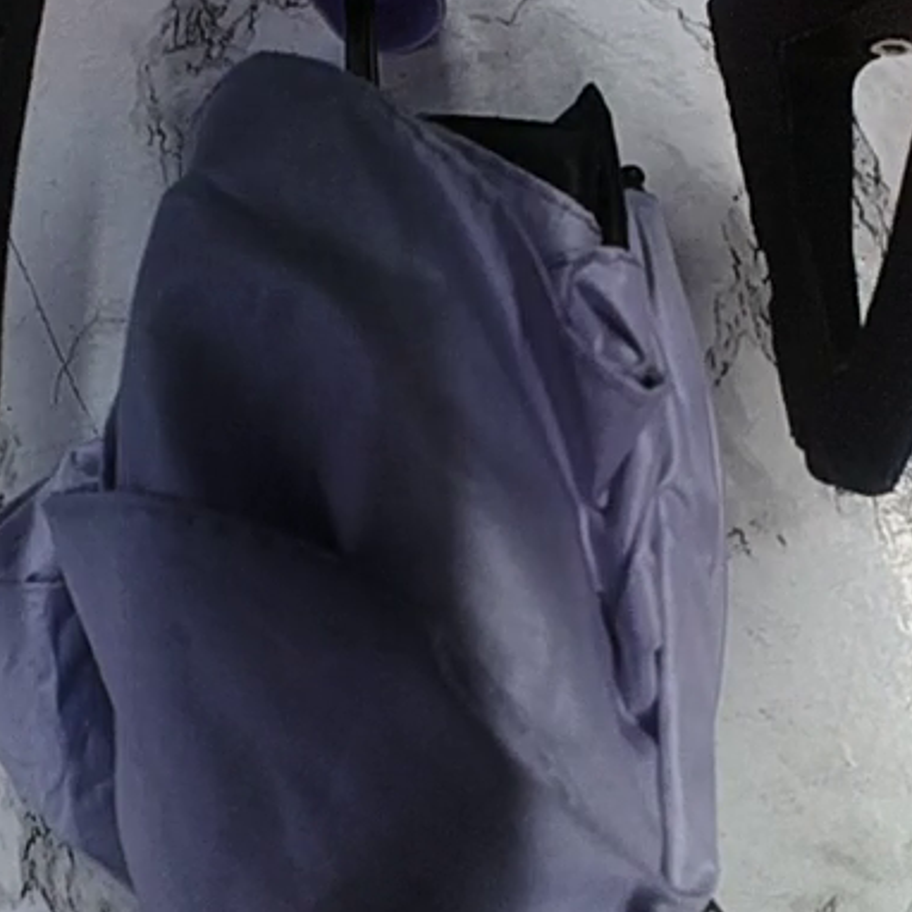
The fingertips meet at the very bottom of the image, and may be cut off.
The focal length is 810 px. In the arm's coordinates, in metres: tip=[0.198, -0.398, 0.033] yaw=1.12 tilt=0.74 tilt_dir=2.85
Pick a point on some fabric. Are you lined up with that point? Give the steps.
Fabric: at (340, 648)
Where the gripper would land if lowered straight down: (521, 857)
Offset right in the image ≈ -0.001 m
Offset up in the image ≈ 0.027 m
Image right, in the arm's axes = (cos(yaw), sin(yaw)) = (cos(1.12), sin(1.12)) = (0.436, 0.900)
Image up, in the arm's axes = (-sin(yaw), cos(yaw)) = (-0.900, 0.436)
Move = offset right × image right + offset up × image up = -0.001 × (0.436, 0.900) + 0.027 × (-0.900, 0.436) = (-0.025, 0.011) m
Target = tip + move = (0.198, -0.398) + (-0.025, 0.011) = (0.173, -0.387) m
Distance to move = √((-0.025)² + 0.011²) = 0.027 m
Lined up (within 0.02 m)? 0.027 ≥ 0.02, so no
